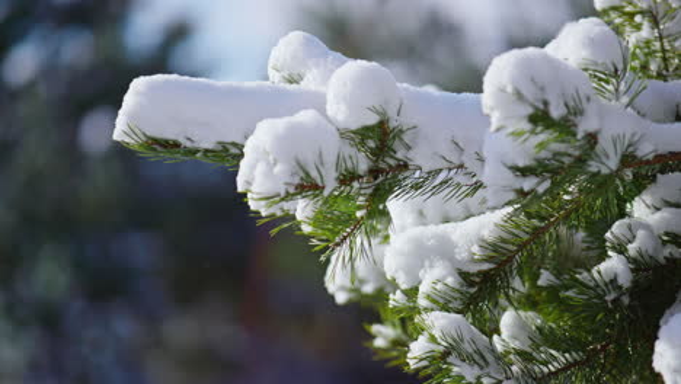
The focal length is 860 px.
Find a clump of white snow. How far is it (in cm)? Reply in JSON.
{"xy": [205, 108], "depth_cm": 78.0}
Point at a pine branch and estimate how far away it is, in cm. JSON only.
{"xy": [182, 150], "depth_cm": 79.5}
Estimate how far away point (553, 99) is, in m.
0.71
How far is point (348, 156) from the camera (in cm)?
78.2
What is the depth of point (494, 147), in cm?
75.0
